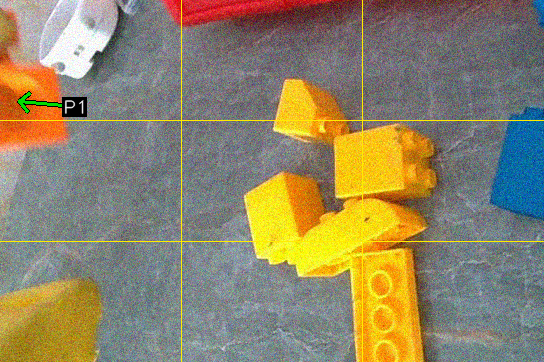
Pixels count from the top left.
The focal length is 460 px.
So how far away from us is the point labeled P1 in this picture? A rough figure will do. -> 184 mm.
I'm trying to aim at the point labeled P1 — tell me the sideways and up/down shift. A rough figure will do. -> 126 mm left / 2 mm up.
